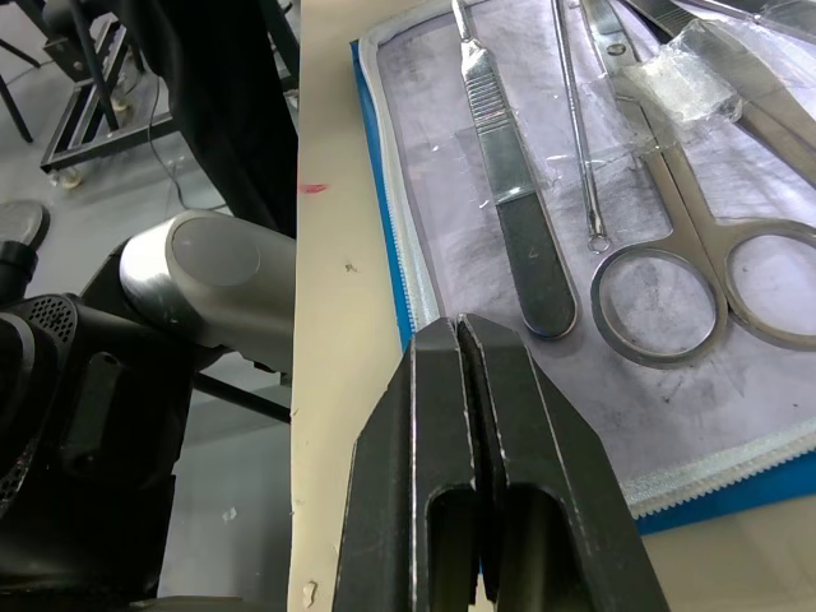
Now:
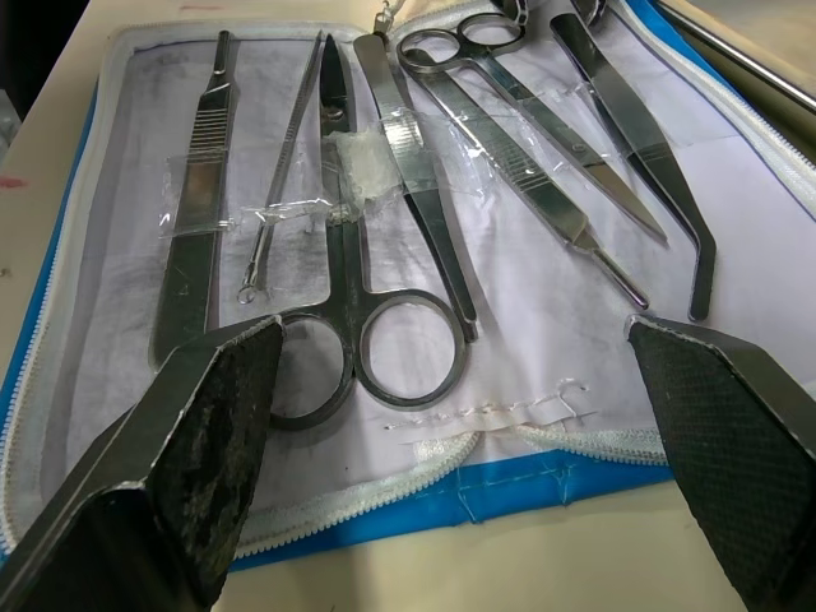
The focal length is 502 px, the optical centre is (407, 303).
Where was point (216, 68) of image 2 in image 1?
[464, 37]
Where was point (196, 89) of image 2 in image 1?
[454, 63]
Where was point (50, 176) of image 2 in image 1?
[348, 175]
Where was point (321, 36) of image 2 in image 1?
out of view
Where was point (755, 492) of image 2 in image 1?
on the gripper
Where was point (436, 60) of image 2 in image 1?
out of view
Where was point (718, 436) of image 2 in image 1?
on the gripper
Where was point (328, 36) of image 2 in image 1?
out of view
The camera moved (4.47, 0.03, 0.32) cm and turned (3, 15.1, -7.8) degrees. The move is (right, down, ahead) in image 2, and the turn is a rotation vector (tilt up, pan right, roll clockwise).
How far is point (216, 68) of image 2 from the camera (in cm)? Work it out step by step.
Same point in image 1: (464, 37)
Lens distortion: small
Corrected for the turn = (464, 37) rotated by (-3, -15.1, 7.8) degrees = (365, 72)
Parallax in x = 365 - 216 = 149 px
Pixels from centre = 365 - 407 = -42 px
Depth = (focal length * move right - pixels from centre * move ahead) / parallax = (502 * 4.47 - (-42) * 0.32) / 149 = (2243.94 - (-13.44)) / 149 = 2257.38 / 149 = 15.2 cm
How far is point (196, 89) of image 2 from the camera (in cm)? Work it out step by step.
Same point in image 1: (454, 63)
Lens distortion: small
Corrected for the turn = (454, 63) rotated by (-3, -15.1, 7.8) degrees = (352, 94)
Parallax in x = 352 - 196 = 156 px
Pixels from centre = 352 - 407 = -55 px
Depth = (focal length * move right - pixels from centre * move ahead) / parallax = (502 * 4.47 - (-55) * 0.32) / 156 = (2243.94 - (-17.6)) / 156 = 2261.54 / 156 = 14.5 cm
